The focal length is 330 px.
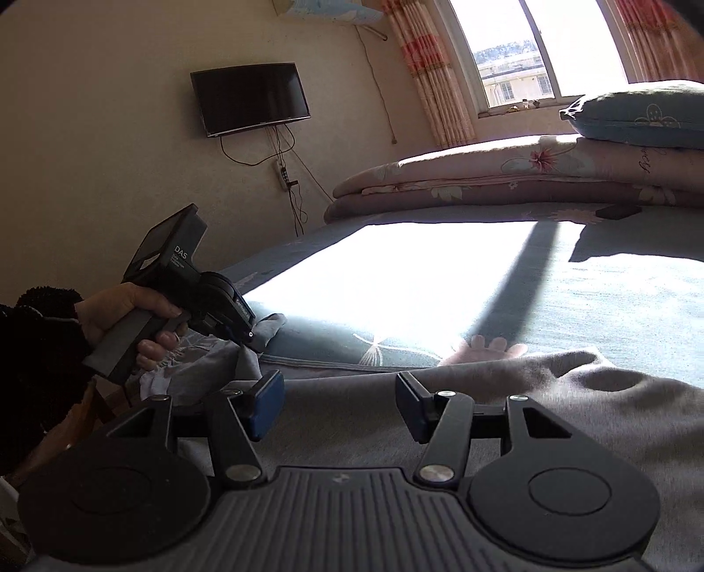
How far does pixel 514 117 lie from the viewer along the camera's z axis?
1939 mm

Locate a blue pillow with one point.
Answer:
(638,115)

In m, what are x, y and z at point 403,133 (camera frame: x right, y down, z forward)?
(0.519, -1.425, 2.471)

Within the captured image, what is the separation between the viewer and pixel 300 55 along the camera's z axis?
1834 millimetres

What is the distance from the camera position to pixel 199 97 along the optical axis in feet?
4.597

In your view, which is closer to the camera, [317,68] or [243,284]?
[243,284]

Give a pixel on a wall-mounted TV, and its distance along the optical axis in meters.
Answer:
[251, 99], 1.593 meters

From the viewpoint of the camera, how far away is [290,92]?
1733 millimetres

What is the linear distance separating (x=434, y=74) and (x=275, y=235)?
1824 millimetres

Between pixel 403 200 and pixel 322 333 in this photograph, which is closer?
pixel 322 333

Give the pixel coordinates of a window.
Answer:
(550, 49)

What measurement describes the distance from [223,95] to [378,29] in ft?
5.789

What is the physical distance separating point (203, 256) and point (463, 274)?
4.932 ft

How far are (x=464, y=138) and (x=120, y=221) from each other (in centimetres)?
241.6

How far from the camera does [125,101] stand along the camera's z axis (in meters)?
1.228

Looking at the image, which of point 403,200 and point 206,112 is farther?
point 206,112

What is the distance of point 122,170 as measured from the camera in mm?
1310

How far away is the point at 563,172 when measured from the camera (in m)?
0.706

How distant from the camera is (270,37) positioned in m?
1.665

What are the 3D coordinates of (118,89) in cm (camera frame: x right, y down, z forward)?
(-121.7, -115.8, 118.3)
